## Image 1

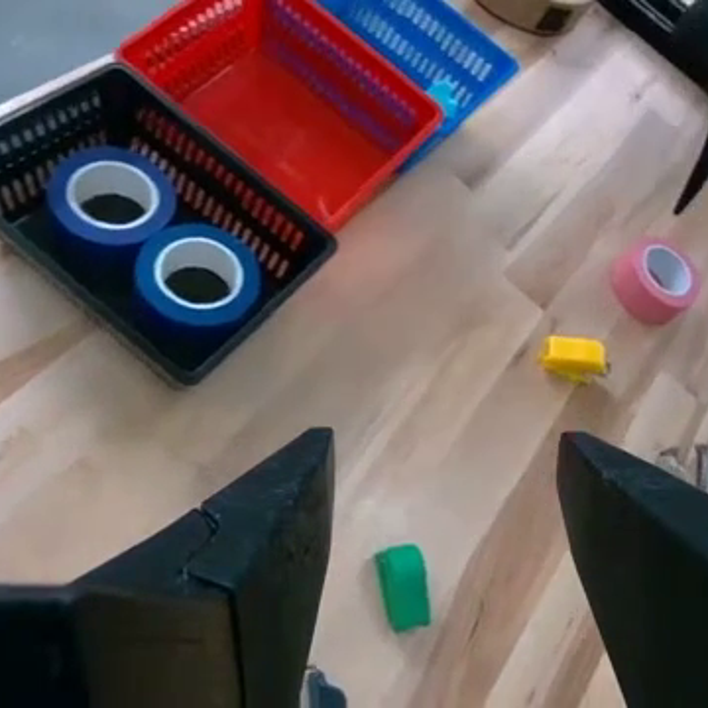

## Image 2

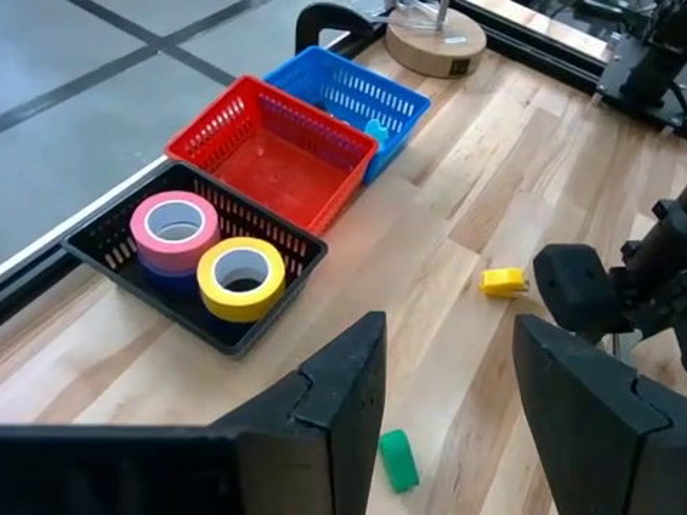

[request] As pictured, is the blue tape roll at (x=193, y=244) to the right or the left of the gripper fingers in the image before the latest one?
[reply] Left
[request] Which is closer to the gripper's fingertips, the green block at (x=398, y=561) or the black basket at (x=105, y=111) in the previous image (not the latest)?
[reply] The green block
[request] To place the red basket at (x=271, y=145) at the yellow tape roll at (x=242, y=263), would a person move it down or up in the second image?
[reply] Down
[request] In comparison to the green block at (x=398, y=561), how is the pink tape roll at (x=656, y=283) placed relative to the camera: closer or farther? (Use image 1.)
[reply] Farther
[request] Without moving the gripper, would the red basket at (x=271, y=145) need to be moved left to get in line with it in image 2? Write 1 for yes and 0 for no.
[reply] 0
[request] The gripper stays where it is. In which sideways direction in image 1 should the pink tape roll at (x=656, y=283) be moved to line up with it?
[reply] Left
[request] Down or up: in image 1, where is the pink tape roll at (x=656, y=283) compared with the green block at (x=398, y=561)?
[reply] Up
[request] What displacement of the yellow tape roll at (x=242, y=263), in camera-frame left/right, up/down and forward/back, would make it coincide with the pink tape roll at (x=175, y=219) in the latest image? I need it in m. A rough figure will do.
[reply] 0.06 m to the left; 0.04 m up; 0.02 m forward
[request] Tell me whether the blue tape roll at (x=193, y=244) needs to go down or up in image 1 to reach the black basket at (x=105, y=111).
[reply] Up
